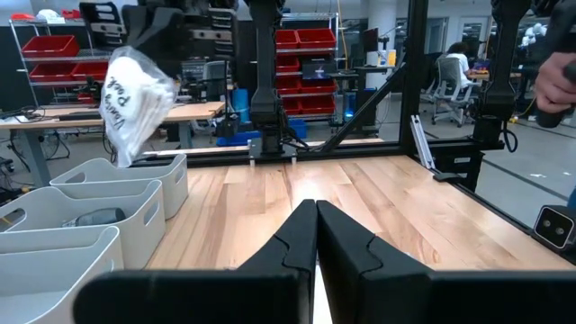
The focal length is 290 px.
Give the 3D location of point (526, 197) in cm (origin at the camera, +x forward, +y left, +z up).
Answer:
(224.1, -183.3, -25.0)

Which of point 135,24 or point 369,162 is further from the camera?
point 369,162

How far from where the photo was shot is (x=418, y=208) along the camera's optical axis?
50.7 centimetres

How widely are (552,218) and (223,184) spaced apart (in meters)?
0.564

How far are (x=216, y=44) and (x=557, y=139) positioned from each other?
481.2 cm

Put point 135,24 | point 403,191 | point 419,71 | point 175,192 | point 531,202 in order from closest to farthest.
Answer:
point 135,24, point 175,192, point 403,191, point 419,71, point 531,202

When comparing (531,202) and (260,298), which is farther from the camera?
(531,202)

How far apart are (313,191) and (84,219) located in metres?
0.392

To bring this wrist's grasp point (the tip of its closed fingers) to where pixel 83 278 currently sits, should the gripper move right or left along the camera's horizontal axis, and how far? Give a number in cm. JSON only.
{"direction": "left", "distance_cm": 19.0}

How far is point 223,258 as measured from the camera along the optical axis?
39.6 cm

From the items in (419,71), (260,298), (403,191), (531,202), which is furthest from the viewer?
(531,202)

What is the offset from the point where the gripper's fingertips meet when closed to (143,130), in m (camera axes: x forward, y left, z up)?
(0.177, 0.155, 0.053)

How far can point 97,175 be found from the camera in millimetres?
562

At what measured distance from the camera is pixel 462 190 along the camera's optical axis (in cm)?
56.8

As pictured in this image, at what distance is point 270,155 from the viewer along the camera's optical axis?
0.754m

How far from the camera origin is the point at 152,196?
1.316ft

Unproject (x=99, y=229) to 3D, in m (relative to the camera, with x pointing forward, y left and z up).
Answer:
(0.327, 0.216, -0.073)

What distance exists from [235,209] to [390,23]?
172.59 inches

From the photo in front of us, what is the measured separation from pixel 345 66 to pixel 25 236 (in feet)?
13.496

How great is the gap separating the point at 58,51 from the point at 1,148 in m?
1.431

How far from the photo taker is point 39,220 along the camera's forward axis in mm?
427

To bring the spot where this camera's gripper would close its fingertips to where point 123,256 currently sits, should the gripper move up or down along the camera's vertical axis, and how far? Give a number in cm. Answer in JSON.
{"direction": "down", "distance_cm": 8.9}

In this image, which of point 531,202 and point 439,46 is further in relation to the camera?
point 439,46

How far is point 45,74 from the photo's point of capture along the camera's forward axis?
154.97 inches

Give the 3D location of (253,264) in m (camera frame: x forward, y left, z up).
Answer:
(0.062, 0.008, -0.021)

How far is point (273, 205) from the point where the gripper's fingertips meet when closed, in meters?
0.435

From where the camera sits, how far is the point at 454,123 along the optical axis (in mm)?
3771
